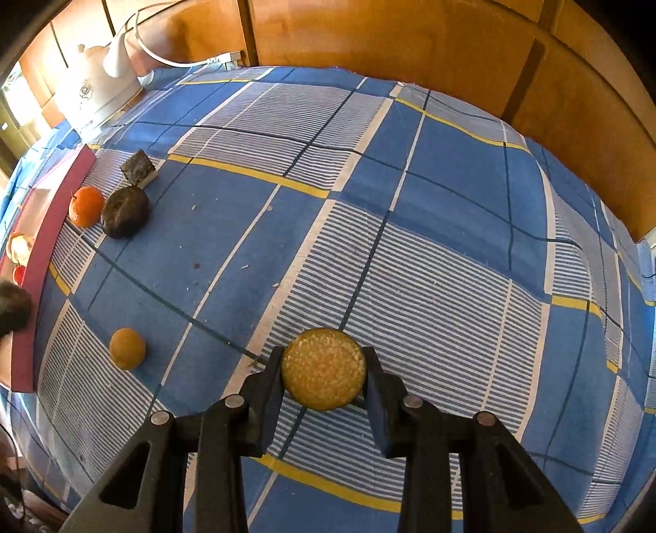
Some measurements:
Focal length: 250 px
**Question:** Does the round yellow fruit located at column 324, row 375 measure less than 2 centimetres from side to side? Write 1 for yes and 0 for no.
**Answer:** 0

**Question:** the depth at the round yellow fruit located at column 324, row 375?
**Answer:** 9.8 centimetres

